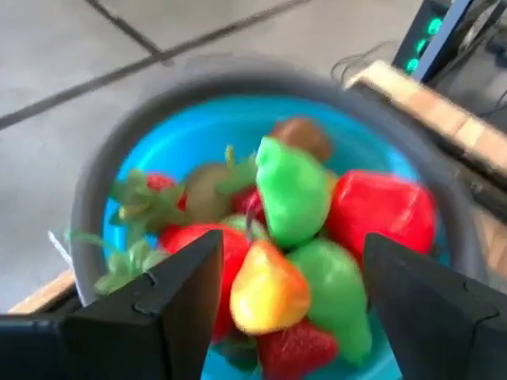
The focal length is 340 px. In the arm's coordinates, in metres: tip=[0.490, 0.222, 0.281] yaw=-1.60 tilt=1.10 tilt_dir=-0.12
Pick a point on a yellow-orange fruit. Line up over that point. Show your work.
Yellow-orange fruit: pixel (271, 287)
Spot straight below the gripper: (280, 283)
Error right in the picture ≈ -0.003 m
Error up in the picture ≈ -0.002 m
Picture right, in the arm's axes = (cos(yaw), sin(yaw)) = (cos(-1.60), sin(-1.60)) = (-0.029, -1.000)
Picture up, in the arm's axes = (-sin(yaw), cos(yaw)) = (1.000, -0.029)
Move = error right * picture right + error up * picture up = -0.003 * (-0.029, -1.000) + (-0.002) * (1.000, -0.029) = (-0.002, 0.003) m
New position = tip + move = (0.490, 0.222) + (-0.002, 0.003) = (0.488, 0.225) m
Length of the move = sqrt((-0.002)^2 + 0.003^2) = 0.004 m
Lined up before the move (within 0.02 m)? 0.004 < 0.02, so yes
